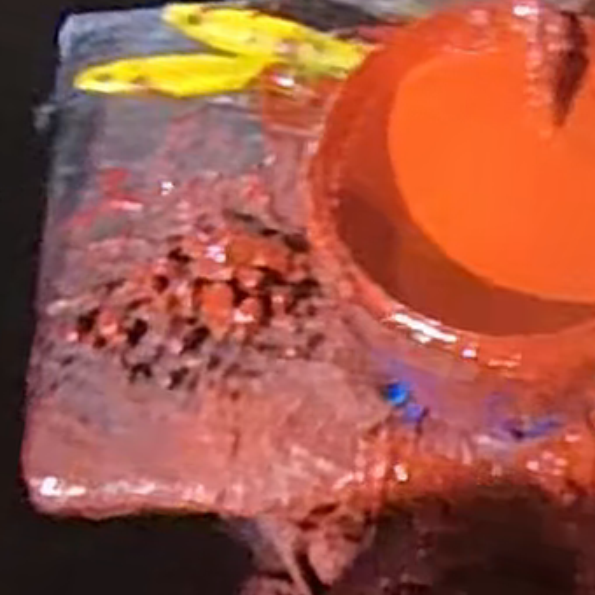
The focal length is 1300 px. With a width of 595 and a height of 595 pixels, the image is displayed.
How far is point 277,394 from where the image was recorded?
59.4cm

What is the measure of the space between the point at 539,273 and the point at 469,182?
0.173 ft

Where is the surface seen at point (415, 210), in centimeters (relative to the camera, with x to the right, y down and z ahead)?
(4.5, -3.3, 48.8)

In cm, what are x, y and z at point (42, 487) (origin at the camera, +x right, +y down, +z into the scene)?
(-11.3, 8.5, 60.8)

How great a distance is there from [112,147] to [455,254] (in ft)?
0.851

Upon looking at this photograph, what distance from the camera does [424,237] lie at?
1.568ft

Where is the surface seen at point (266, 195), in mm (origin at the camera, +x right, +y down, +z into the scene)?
(-14, -50, 639)

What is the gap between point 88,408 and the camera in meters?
0.618

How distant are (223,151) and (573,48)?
0.217 meters

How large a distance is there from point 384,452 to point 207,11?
236 millimetres

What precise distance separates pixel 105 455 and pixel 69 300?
81mm

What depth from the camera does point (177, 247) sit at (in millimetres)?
633

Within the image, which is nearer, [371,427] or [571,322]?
[571,322]

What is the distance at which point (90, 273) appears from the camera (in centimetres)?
64.4

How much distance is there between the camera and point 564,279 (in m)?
0.454

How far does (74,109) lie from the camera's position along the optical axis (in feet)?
2.282

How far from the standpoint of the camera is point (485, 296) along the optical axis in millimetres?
460

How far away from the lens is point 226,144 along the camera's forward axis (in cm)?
65.7

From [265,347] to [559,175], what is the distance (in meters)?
0.177
